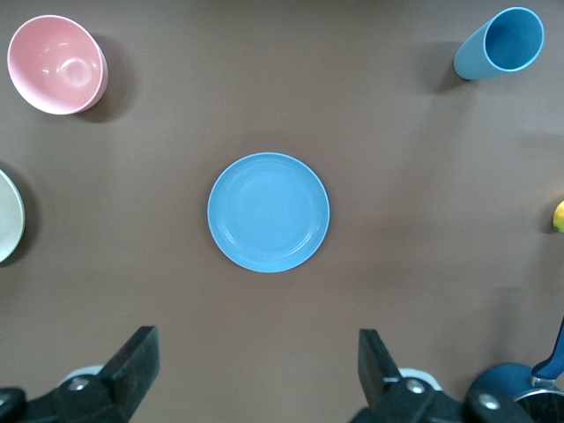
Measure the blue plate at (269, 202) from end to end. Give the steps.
Real span ≈ 20.0 cm
Edge pixels: (208, 212), (329, 212)
Span in pixels = 329 - 208 = 121 px
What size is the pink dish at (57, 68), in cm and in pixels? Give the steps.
Real span ≈ 13.9 cm
Edge pixels: (24, 98), (89, 33)
Span in pixels = sqrt((89 - 24)^2 + (98 - 33)^2) = 92 px
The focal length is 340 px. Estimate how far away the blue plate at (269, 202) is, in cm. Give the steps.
Depth = focal length * real span / span in pixels = 340 * 20.0 / 121 = 56.2 cm
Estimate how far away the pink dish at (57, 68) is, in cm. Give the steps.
Depth = focal length * real span / span in pixels = 340 * 13.9 / 92 = 51.4 cm
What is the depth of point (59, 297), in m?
0.604
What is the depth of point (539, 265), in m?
0.599
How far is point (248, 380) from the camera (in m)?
0.633
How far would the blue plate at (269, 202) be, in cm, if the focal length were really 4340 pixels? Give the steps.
Depth = focal length * real span / span in pixels = 4340 * 20.0 / 121 = 717.4 cm
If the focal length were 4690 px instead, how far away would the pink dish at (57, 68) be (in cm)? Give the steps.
Depth = focal length * real span / span in pixels = 4690 * 13.9 / 92 = 708.6 cm
